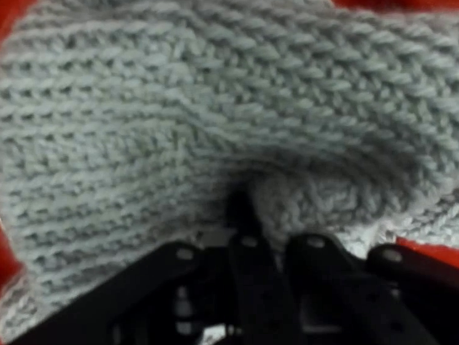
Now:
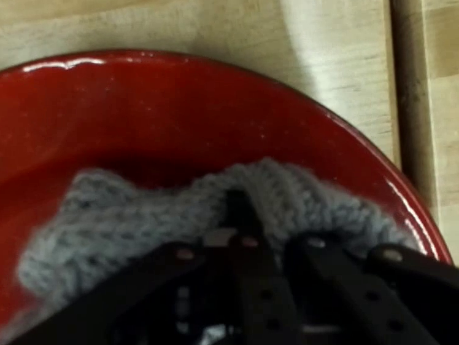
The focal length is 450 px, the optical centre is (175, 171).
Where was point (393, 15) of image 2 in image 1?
out of view
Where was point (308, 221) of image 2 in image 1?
moved
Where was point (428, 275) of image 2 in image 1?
on the gripper
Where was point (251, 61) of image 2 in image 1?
out of view
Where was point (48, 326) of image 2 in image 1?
on the gripper
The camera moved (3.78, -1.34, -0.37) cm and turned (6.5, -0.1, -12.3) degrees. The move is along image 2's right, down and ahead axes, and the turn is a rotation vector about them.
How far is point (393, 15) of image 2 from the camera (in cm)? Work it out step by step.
Same point in image 1: out of view, so can't triangulate
Depth by eye ≈ 17.7 cm
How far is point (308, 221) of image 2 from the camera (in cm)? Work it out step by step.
Same point in image 1: it moved, so can't triangulate
Depth by eye ≈ 13.6 cm
